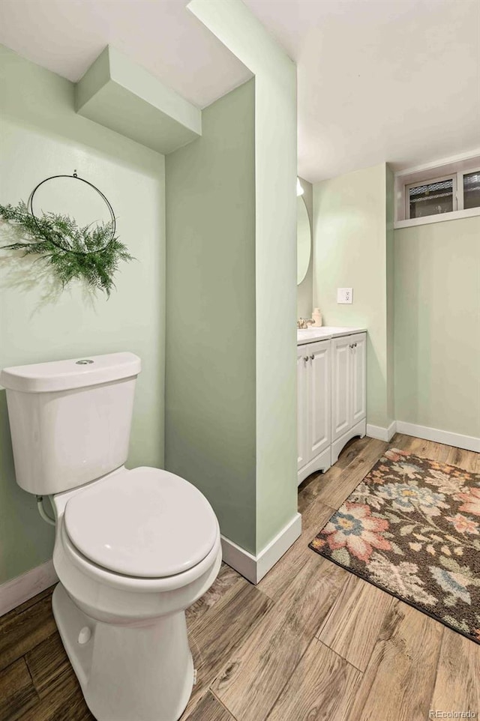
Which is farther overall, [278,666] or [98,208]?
[98,208]

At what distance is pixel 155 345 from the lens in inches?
62.6

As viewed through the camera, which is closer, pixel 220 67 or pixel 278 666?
pixel 278 666

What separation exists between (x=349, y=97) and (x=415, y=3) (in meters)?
0.48

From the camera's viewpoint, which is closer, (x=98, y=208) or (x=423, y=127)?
(x=98, y=208)

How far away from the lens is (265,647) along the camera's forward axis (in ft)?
3.42

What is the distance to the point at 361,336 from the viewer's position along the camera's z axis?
8.14 feet

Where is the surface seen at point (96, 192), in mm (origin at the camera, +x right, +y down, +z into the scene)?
(-597, -700, 1349)

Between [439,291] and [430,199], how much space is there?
0.77 m

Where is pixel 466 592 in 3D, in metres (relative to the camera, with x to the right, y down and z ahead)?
(0.86, 0.88, 1.23)

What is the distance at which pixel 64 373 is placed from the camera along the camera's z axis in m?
1.04

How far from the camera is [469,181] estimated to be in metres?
2.40

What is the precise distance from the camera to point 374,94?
1.62 meters

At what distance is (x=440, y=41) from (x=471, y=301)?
62.3 inches

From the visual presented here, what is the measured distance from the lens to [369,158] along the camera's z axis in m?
2.31

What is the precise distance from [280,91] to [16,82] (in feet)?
3.19

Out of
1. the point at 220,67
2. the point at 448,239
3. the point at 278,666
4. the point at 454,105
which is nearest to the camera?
the point at 278,666

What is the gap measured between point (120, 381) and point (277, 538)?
3.05 feet

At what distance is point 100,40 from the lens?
1110 mm

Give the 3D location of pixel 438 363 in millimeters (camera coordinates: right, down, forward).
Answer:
(1536, 20, 2512)

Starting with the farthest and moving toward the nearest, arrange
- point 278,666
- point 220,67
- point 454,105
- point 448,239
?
point 448,239, point 454,105, point 220,67, point 278,666

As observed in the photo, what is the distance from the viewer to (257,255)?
3.99ft

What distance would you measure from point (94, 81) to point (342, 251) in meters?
1.99
